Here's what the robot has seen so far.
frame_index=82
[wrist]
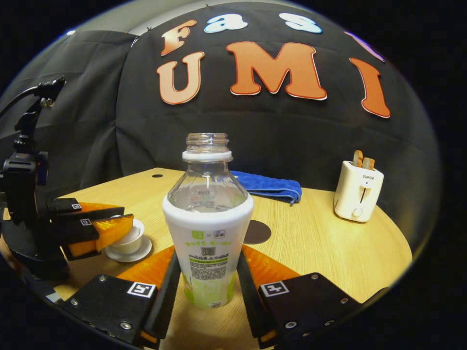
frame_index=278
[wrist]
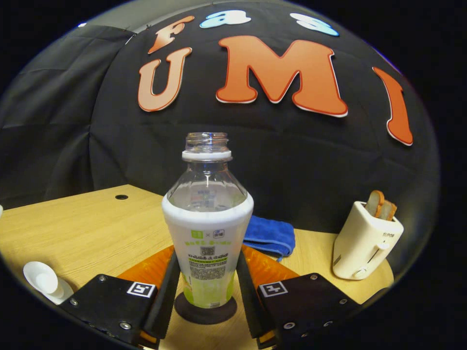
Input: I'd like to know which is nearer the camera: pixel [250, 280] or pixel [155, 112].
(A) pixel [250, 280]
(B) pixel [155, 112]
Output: A
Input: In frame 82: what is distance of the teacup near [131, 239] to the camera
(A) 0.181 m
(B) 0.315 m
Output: A
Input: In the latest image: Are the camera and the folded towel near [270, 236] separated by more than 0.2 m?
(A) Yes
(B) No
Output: A
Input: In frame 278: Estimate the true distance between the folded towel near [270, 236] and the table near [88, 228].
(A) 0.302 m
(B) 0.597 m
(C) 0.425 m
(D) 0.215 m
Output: C
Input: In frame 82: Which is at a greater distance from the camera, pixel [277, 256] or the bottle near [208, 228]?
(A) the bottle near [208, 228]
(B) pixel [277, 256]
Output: B
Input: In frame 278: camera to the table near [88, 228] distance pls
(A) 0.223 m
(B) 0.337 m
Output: A
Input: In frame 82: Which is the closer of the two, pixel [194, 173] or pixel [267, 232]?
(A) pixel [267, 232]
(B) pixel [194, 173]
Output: B
